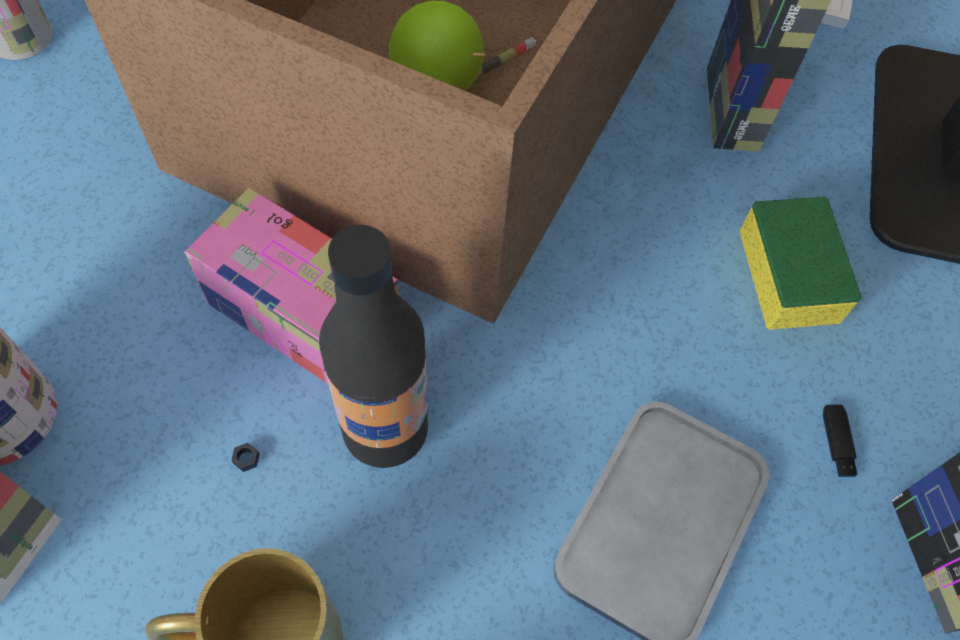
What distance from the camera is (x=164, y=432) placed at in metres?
0.642

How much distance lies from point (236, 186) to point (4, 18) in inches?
9.76

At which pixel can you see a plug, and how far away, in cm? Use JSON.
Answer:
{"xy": [840, 440], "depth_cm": 64.9}

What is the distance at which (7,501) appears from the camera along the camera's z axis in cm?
54.4

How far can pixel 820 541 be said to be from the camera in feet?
2.045

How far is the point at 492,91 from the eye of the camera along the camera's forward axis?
0.793 meters

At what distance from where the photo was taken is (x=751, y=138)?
762 millimetres

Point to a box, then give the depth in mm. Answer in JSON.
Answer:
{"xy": [268, 276], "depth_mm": 618}

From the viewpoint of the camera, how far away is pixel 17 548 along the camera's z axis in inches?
22.67

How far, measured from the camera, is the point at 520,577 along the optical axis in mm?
605

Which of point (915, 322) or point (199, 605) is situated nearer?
point (199, 605)

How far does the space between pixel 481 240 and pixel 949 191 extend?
1.348 ft

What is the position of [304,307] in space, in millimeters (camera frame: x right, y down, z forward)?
(-115, -8, 608)

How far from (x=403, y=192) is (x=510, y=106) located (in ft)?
0.391

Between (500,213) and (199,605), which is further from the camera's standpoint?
(500,213)

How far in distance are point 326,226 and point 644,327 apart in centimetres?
24.8

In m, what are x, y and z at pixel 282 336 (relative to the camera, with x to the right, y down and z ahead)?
(-0.136, 0.011, 0.640)

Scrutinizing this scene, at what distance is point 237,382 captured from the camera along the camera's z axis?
66.2 cm

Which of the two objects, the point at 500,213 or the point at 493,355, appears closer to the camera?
the point at 500,213
